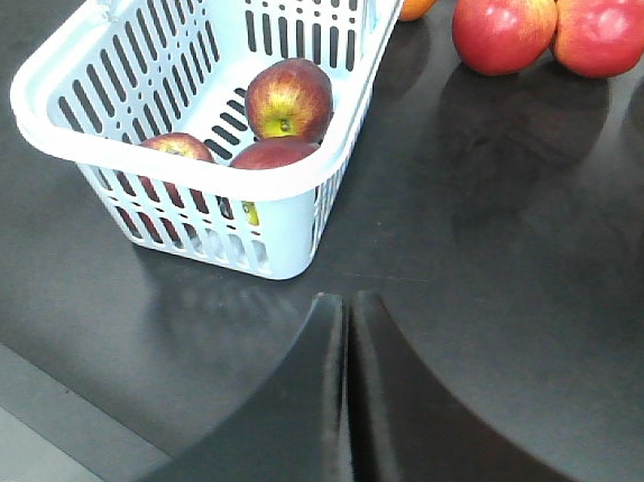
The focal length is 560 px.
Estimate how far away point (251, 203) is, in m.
0.32
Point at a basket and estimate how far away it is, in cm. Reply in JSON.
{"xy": [53, 137], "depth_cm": 30.0}
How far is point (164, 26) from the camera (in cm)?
42.8
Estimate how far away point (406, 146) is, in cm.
50.6
